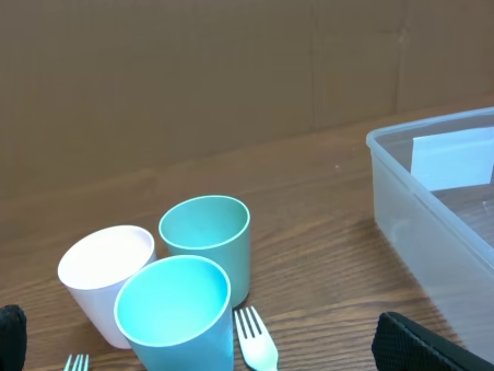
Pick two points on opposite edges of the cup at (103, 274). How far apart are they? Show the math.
Real span ≈ 7.8 cm
Endpoints: (90, 320), (118, 225)
Span in the image = √((118 - 90)² + (320 - 225)²) = 99 px
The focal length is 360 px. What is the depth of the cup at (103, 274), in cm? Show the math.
Distance = focal length · real span / span in the image = 360 · 7.8 / 99 = 28.4 cm
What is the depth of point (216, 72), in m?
0.549
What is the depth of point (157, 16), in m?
0.502
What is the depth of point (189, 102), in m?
0.568
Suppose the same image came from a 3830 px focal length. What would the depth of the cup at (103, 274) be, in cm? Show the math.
Distance = focal length · real span / span in the image = 3830 · 7.8 / 99 = 301.8 cm
